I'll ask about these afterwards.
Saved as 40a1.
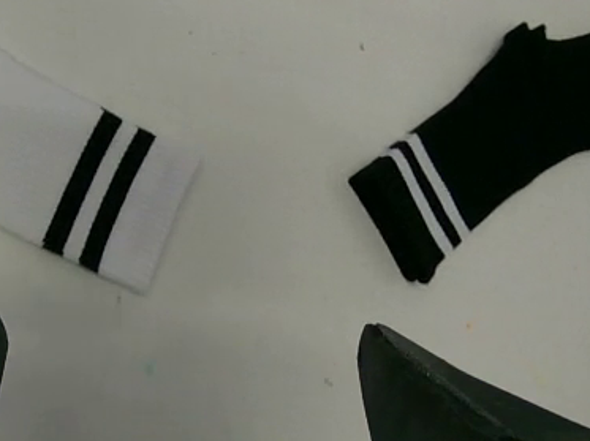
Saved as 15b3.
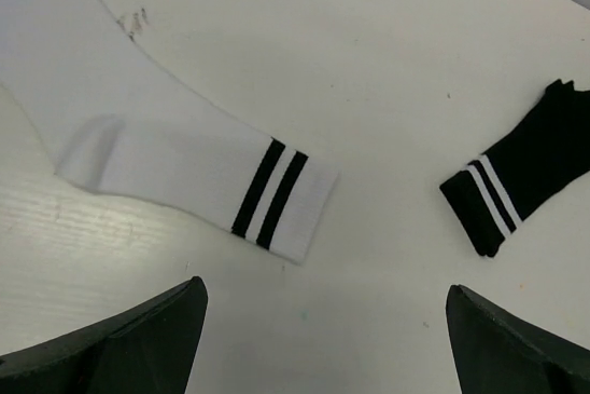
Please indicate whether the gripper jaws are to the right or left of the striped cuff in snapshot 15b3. left
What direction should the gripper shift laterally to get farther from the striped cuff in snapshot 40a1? left
